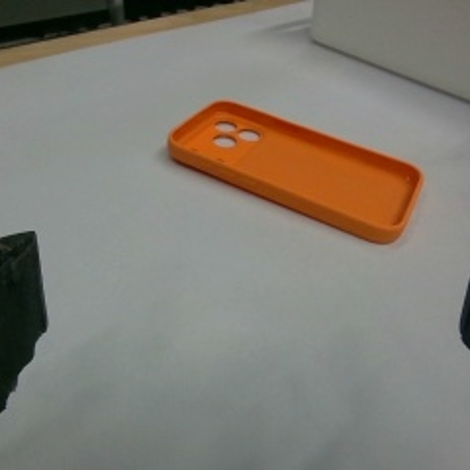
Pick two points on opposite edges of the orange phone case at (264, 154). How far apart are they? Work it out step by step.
Physical span ≈ 15.5 cm
Edges: (184, 123), (409, 210)
Apparent span = √((409 − 184)² + (210 − 123)²) = 241 px
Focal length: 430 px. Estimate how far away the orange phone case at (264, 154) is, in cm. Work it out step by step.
Distance = focal length × physical span / apparent span = 430 × 15.5 / 241 = 27.7 cm
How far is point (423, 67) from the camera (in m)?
0.37
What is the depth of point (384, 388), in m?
0.17
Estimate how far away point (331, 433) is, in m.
0.15
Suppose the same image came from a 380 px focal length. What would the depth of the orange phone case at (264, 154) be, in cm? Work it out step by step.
Distance = focal length × physical span / apparent span = 380 × 15.5 / 241 = 24.4 cm
